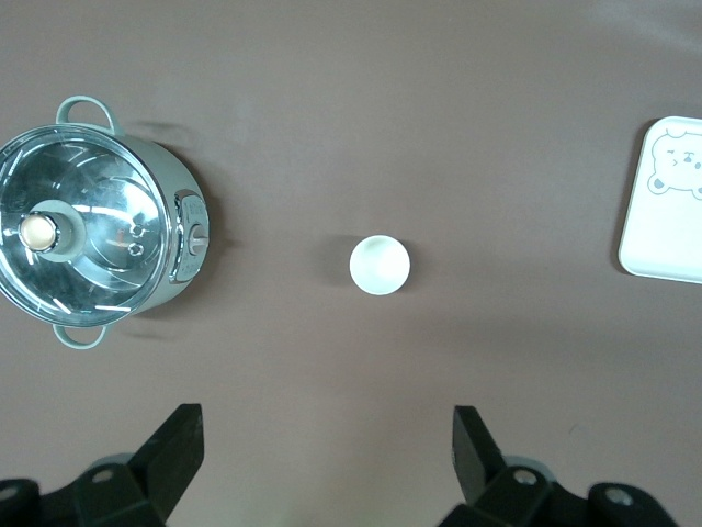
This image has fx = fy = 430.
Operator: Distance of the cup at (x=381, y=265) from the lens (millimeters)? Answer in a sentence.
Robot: It's roughly 560 mm from the lens.
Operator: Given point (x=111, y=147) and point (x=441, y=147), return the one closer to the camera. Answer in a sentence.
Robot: Pretty sure it's point (x=111, y=147).
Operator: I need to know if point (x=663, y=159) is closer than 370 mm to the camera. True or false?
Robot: false
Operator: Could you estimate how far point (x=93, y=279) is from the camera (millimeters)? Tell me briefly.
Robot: Maybe 558 mm.
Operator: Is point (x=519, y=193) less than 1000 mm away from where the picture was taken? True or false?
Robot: true
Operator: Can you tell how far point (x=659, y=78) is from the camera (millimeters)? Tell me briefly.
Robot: Close to 577 mm.
